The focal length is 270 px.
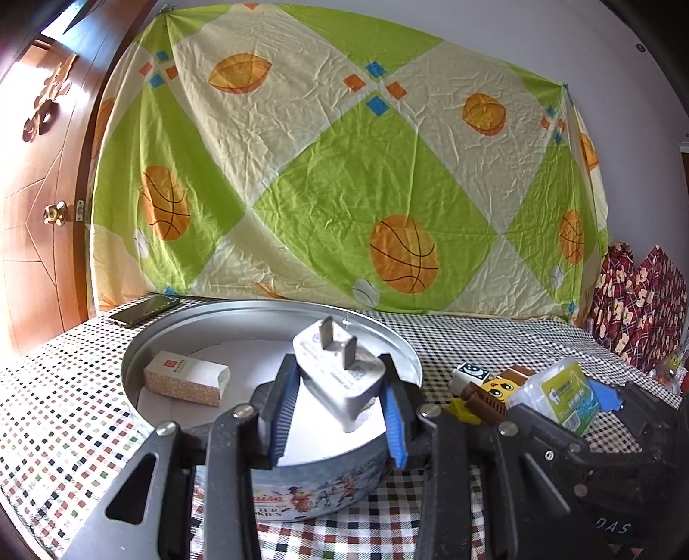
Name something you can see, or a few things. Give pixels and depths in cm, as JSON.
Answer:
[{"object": "round tin", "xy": [267, 327], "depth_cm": 35.2}, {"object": "white plug", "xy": [339, 374], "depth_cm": 9.5}]

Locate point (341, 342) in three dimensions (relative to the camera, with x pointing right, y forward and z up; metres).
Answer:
(0.002, 0.105, -0.019)

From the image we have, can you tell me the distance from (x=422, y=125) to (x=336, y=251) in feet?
1.087

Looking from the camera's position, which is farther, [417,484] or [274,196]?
[274,196]

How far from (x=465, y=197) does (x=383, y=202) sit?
18.8cm

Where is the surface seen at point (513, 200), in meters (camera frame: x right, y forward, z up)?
(0.425, 0.501, 0.225)

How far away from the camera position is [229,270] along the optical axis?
0.513 metres

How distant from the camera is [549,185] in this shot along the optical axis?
0.493m

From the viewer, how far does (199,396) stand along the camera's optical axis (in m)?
0.200

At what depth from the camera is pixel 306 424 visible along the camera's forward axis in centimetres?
21.0

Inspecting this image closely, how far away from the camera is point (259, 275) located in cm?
52.6

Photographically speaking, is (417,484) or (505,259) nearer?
(417,484)

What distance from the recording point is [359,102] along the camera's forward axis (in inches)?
16.87

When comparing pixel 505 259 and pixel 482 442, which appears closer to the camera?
pixel 482 442

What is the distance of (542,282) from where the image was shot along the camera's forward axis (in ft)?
1.826

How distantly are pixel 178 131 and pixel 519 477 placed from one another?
66.8 centimetres

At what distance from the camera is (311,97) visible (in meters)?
0.418

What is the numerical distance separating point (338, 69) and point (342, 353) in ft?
1.913
